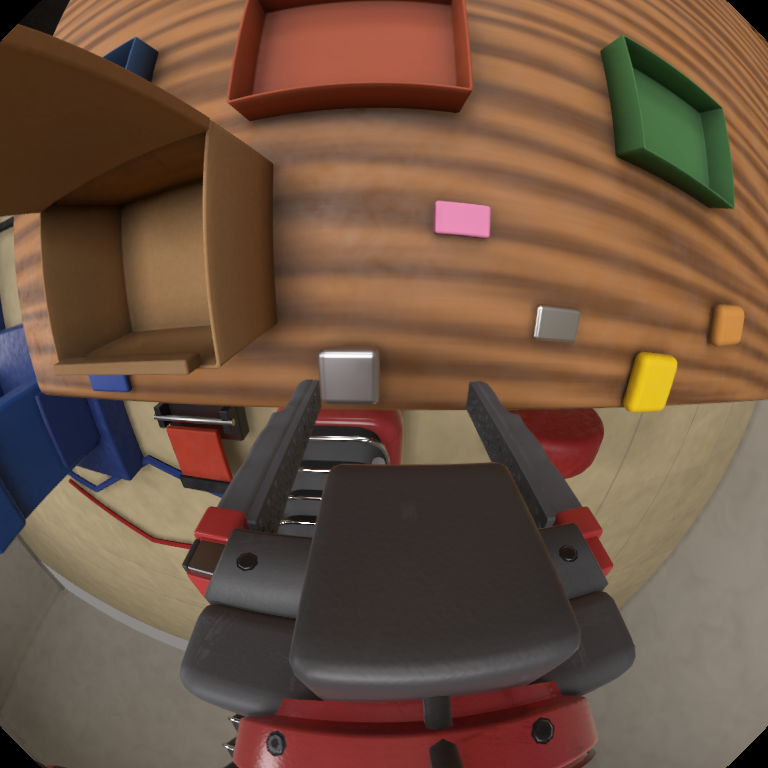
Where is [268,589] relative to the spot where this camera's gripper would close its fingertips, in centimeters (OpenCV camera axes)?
(-2.7, 3.2, -12.2)

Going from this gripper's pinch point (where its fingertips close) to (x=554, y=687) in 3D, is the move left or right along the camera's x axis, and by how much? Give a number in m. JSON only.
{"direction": "right", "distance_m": 0.020}

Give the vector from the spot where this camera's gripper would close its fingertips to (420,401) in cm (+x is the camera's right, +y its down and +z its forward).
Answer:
(3.2, 1.3, 15.3)

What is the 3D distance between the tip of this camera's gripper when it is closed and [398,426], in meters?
0.826

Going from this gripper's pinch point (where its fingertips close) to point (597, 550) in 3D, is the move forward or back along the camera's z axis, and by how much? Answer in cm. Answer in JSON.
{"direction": "back", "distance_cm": 10.8}

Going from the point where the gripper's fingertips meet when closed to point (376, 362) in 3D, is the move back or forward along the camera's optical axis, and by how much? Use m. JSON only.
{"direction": "forward", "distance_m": 0.118}

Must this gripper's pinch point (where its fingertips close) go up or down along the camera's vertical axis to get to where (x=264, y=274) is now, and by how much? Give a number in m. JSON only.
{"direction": "up", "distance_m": 0.099}

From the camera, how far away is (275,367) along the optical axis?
0.305 m

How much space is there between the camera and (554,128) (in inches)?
7.87

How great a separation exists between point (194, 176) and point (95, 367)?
0.633ft

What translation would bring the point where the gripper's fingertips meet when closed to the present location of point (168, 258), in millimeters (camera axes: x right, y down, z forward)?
(-231, -137, 83)

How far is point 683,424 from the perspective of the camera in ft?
4.115

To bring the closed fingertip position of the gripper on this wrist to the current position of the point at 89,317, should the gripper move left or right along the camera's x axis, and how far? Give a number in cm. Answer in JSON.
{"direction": "left", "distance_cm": 30.5}

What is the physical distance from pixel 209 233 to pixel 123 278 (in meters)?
0.226

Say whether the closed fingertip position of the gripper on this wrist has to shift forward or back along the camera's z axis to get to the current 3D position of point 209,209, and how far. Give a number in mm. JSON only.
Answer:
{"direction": "back", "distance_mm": 28}

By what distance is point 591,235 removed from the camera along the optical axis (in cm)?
24.5

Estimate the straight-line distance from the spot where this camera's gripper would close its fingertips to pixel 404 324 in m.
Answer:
0.135

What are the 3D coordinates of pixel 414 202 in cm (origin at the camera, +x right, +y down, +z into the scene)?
(2.7, -16.1, 24.1)

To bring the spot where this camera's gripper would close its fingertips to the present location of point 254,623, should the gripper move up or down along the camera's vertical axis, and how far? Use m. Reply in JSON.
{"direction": "down", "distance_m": 0.035}

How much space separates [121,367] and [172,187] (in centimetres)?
20.2
